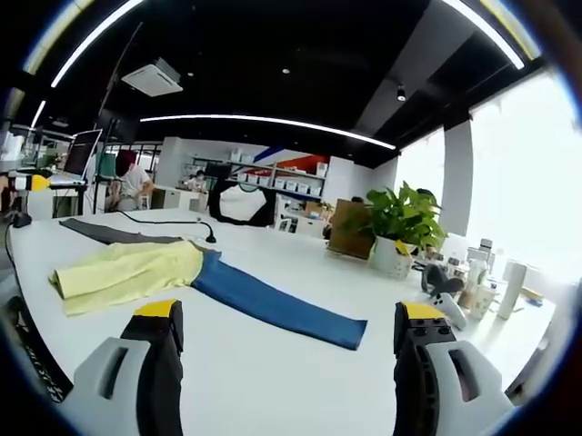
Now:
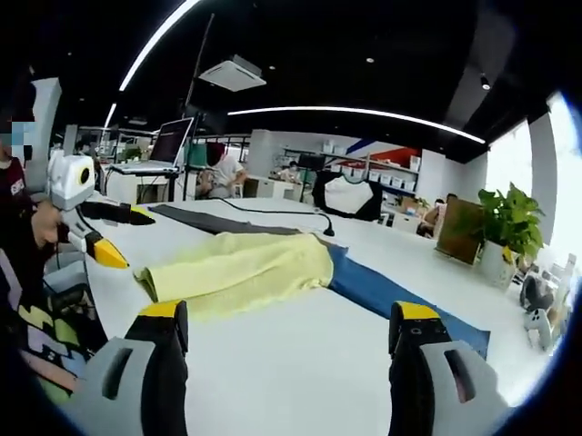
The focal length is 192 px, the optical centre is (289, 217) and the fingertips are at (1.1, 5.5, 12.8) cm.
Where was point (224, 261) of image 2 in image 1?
[109, 265]
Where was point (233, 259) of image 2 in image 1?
[115, 264]
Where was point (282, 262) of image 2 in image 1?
[154, 265]
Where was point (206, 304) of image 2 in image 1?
[92, 300]
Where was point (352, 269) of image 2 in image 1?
[220, 270]
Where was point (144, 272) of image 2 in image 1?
[54, 275]
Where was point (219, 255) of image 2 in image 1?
[106, 261]
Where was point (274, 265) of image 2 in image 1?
[146, 269]
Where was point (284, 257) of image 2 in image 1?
[156, 262]
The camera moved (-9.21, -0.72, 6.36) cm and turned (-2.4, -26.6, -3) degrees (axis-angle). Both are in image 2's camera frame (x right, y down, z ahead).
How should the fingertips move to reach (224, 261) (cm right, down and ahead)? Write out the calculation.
Same point in image 1: (109, 265)
Lens distortion: too large to triangulate
Depth ≈ 28.1 cm
Right of the camera ≈ -10.1 cm
Down from the camera ≈ 6.8 cm
From the fingertips = (right, down, depth) - fingertips = (-10.1, 6.8, 28.1) - (1.1, 5.5, 12.8) = (-11.2, 1.3, 15.3) cm
If I closed now, would that point be between the fingertips? no
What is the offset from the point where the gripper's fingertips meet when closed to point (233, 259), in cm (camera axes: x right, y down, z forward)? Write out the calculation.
Same point in image 1: (115, 264)
Lens distortion: too large to triangulate
Depth ≈ 29.5 cm
Right of the camera ≈ -9.0 cm
Down from the camera ≈ 6.8 cm
From the fingertips = (right, down, depth) - fingertips = (-9.0, 6.8, 29.5) - (1.1, 5.5, 12.8) = (-10.1, 1.3, 16.7) cm
If I closed now, would that point be between the fingertips? no
